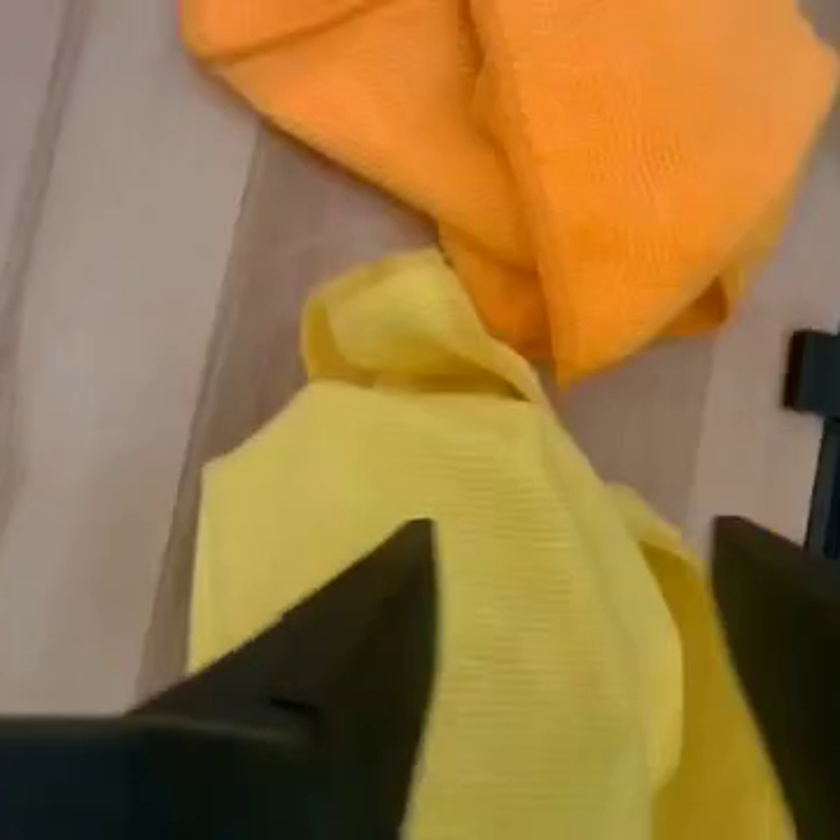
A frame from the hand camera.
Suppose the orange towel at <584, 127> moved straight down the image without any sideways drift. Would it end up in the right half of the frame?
Yes.
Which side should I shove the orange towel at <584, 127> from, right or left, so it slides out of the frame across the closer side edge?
Left.
